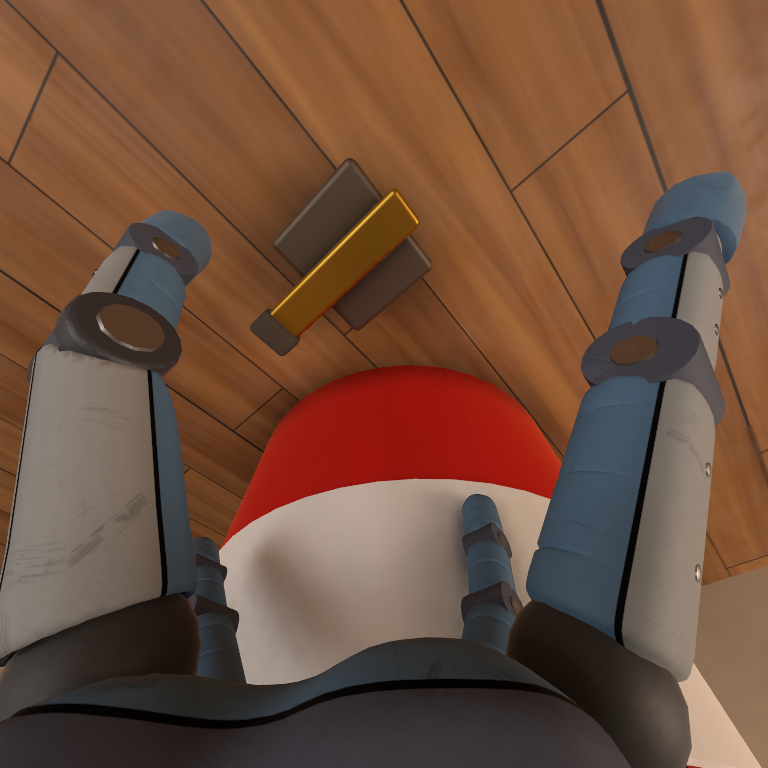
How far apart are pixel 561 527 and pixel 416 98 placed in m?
0.27

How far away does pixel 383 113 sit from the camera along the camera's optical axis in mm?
222

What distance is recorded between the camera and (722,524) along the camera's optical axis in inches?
18.23

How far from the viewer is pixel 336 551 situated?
166 millimetres

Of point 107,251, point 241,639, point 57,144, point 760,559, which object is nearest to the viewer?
point 241,639

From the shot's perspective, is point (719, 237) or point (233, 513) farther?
point (233, 513)

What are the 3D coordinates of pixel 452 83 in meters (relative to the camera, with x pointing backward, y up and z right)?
(-0.214, 0.200, 0.046)

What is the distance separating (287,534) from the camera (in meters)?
0.19

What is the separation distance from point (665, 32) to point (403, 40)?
16.4 cm

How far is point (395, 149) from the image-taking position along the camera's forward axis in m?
0.23

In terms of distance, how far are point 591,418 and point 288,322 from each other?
222 mm

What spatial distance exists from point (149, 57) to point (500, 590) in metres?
0.36

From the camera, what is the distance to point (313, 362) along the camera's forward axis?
324mm

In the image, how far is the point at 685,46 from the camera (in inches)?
8.07

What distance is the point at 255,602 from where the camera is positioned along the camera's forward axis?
161mm

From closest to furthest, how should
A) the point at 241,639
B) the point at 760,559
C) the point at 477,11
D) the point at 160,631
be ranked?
the point at 160,631
the point at 241,639
the point at 477,11
the point at 760,559

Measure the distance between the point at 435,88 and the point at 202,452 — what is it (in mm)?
416

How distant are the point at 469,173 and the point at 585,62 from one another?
0.295ft

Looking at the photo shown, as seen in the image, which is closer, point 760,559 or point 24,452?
point 24,452

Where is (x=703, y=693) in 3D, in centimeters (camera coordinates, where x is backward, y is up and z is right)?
(-14.8, -14.2, 14.7)

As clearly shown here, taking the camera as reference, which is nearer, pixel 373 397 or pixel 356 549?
pixel 356 549

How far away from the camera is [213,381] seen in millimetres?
336

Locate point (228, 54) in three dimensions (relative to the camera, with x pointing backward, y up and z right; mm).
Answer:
(-207, 212, -100)
